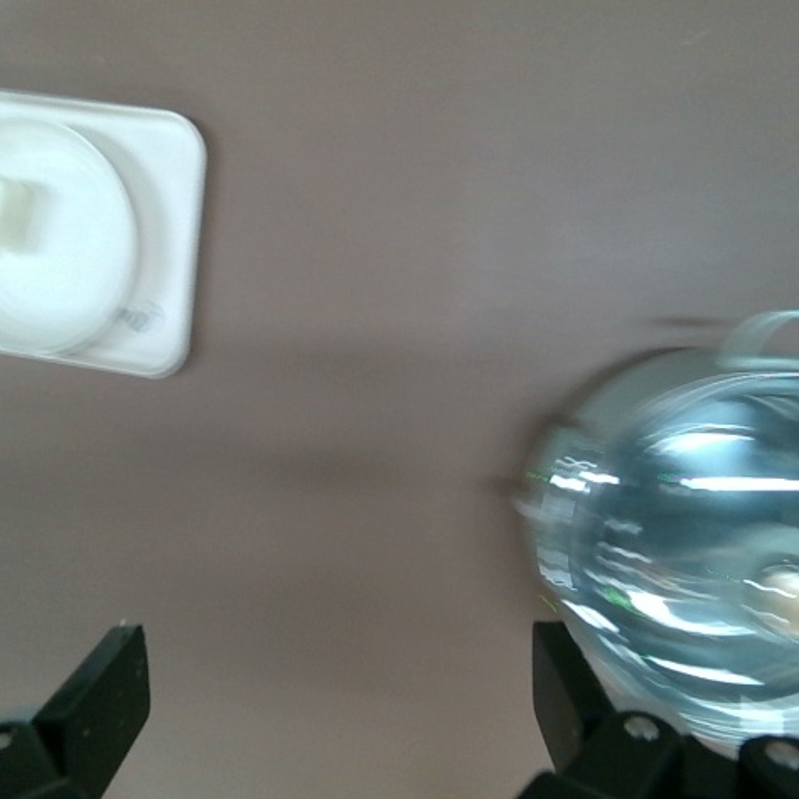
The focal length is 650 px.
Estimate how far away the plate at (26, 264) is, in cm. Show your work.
Actual size ≈ 20.2 cm
Edges: (13, 350), (48, 122)
Size in pixels = √((48 - 13)² + (350 - 122)²) = 231 px
Depth = focal length · actual size / size in pixels = 650 · 20.2 / 231 = 56.8 cm
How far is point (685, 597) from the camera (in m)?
0.474
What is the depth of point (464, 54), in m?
0.498
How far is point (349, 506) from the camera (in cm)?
56.6
